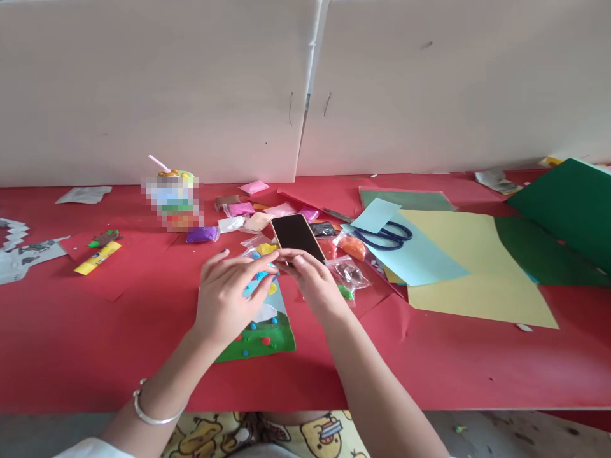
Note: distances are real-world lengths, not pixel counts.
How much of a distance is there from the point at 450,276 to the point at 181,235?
54.0 centimetres

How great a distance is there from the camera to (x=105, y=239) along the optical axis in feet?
1.296

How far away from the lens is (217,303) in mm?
185

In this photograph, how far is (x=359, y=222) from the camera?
1.649 ft

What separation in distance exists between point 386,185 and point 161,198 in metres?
0.570

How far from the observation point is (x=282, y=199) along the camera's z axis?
0.538m

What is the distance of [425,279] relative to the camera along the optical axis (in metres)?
0.406

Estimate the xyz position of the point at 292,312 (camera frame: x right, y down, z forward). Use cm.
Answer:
(-2.3, 18.1, 33.7)

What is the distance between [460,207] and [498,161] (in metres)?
0.322

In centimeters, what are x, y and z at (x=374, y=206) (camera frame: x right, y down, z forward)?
(15.9, -7.3, 54.8)

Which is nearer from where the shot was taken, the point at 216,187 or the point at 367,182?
the point at 216,187

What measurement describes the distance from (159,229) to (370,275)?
478 millimetres

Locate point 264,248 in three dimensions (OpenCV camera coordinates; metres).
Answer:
(-0.085, 0.051, 0.410)

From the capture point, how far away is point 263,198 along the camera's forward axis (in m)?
0.538

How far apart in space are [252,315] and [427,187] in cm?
64.0

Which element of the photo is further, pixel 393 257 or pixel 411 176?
pixel 411 176

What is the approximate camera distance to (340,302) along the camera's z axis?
0.264 metres

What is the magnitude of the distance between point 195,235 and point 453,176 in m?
0.758

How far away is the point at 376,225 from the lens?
49.5 centimetres

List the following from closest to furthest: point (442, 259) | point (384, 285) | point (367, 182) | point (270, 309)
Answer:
point (270, 309) < point (384, 285) < point (442, 259) < point (367, 182)

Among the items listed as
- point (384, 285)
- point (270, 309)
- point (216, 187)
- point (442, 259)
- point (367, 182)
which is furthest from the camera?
point (367, 182)

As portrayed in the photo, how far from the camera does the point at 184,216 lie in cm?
43.4

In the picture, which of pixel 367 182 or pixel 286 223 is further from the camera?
pixel 367 182
